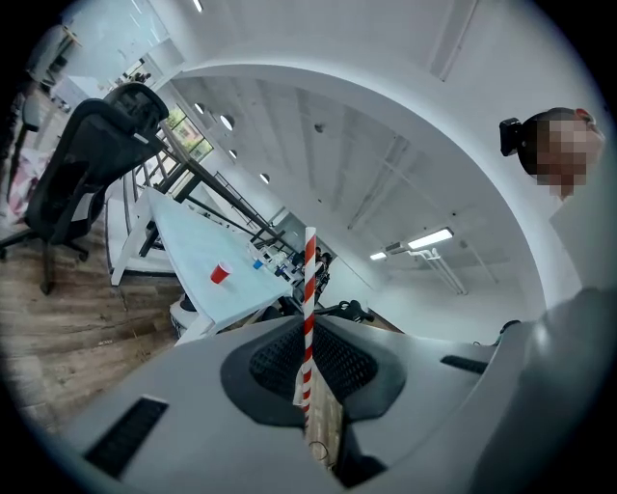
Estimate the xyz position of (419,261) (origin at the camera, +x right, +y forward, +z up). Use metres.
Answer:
(2.767, 3.105, -0.463)

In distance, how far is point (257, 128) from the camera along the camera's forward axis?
4407 mm

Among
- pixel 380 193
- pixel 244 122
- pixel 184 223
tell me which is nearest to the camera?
pixel 184 223

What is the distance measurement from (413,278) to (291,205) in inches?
228.22

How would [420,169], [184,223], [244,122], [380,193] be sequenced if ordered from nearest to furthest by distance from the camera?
[184,223] < [420,169] < [380,193] < [244,122]

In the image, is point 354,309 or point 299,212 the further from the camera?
point 299,212

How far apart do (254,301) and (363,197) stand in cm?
425.9

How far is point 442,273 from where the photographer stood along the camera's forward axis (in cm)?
244.2

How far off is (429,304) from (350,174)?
13.554ft

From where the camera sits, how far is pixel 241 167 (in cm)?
635.5

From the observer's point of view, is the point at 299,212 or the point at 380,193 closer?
the point at 380,193

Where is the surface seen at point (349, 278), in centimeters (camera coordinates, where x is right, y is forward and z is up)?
(180.2, 620.8, -154.5)

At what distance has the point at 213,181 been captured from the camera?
1034mm

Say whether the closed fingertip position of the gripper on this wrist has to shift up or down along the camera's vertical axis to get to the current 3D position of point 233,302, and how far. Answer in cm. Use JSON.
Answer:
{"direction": "down", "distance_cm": 19.5}

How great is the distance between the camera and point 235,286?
0.675m

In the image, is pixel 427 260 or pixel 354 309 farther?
pixel 427 260

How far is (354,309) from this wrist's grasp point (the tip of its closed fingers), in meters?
1.607

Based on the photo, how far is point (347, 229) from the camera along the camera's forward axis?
6.504m

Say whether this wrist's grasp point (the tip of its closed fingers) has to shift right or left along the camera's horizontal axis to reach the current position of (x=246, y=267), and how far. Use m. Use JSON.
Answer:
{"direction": "left", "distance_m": 0.451}

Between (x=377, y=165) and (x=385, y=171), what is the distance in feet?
0.698

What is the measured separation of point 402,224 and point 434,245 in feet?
4.307

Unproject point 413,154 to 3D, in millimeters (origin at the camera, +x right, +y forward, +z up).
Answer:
(1825, 1993, 1549)

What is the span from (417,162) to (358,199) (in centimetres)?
238.5

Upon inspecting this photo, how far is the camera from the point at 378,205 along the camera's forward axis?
3.879 m

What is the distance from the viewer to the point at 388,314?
424.5 centimetres

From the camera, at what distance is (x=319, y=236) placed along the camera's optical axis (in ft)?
21.294

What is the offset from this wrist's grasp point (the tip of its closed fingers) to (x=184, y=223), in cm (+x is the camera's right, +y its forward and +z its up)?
(-71.5, 57.2, 16.8)
